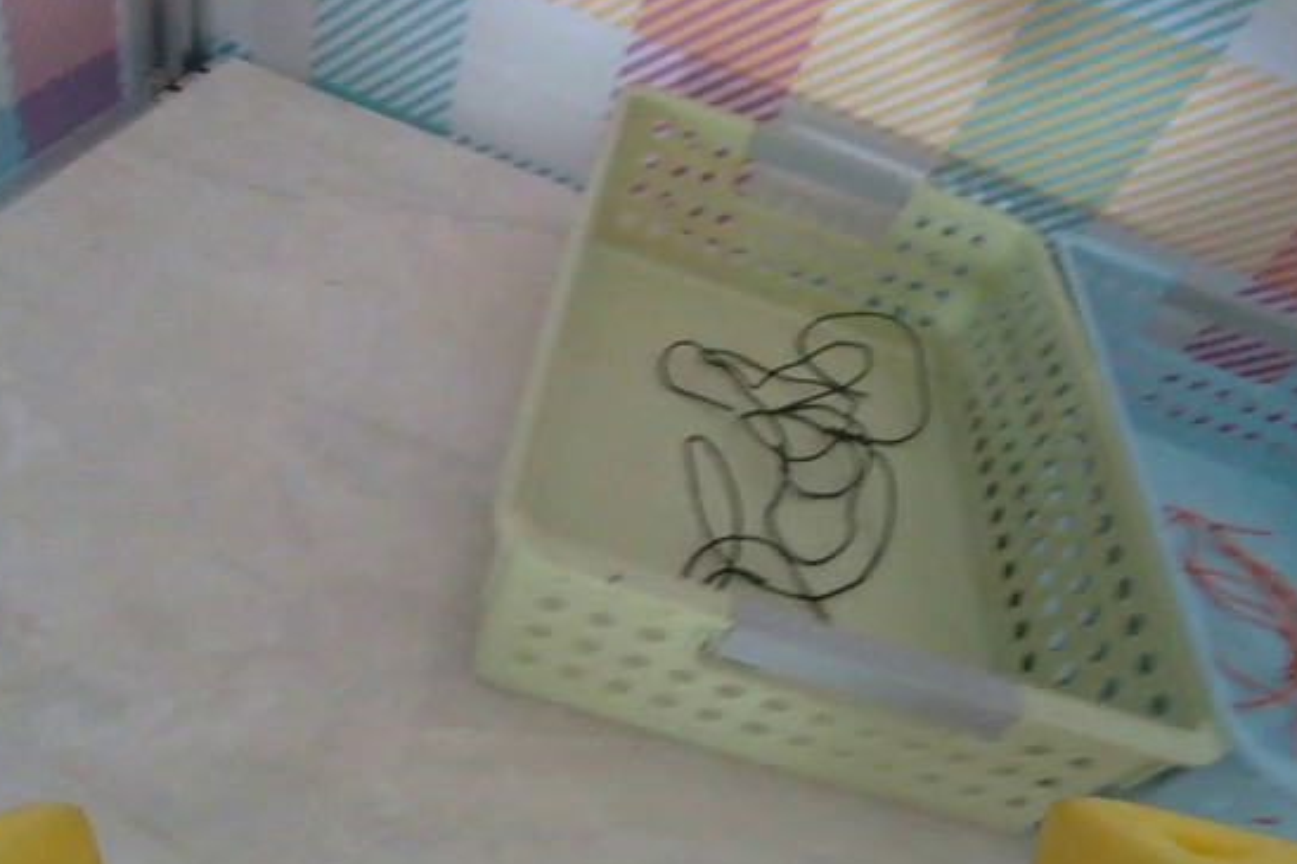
### How wide is the yellow-green basket at (618,654) from the gripper's point of view? Use metres. A rough figure will do.
0.21

